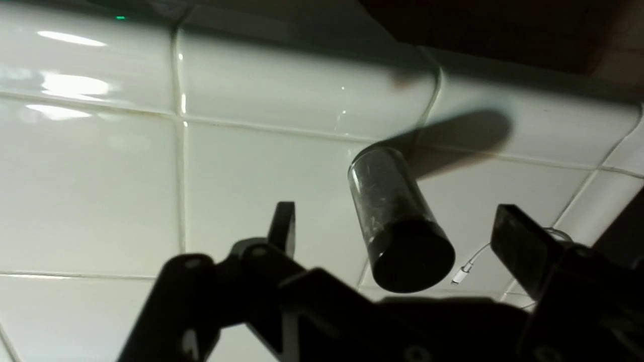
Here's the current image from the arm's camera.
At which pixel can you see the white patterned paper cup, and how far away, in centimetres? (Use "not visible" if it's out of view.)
not visible
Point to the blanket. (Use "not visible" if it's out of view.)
not visible
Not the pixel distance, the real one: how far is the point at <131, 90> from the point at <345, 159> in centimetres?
around 14.0 cm
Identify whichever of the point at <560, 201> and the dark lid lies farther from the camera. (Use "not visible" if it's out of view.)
the point at <560, 201>
